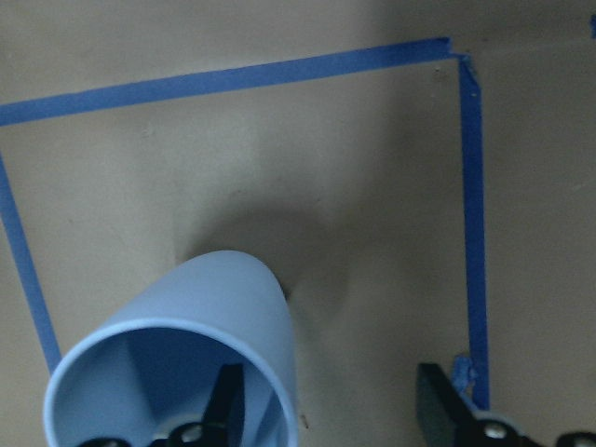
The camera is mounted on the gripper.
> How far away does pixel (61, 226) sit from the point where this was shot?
About 22.6 cm
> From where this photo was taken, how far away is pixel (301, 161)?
About 21.4 cm
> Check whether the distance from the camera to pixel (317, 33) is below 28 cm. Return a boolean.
True
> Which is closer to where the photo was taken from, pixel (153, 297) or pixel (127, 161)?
Pixel (153, 297)
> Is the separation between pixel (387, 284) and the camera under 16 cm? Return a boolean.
False
